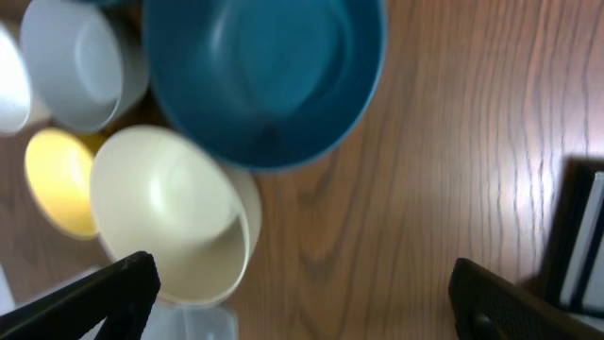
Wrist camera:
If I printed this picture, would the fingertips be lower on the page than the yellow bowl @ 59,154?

yep

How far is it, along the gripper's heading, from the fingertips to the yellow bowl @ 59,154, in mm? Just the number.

250

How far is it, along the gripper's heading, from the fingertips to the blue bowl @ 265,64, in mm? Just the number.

198

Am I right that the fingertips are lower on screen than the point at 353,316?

nope

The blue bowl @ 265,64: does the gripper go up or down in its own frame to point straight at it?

up

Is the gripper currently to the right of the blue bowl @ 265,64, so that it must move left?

yep

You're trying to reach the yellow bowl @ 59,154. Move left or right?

left

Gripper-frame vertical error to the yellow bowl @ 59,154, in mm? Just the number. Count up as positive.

-59

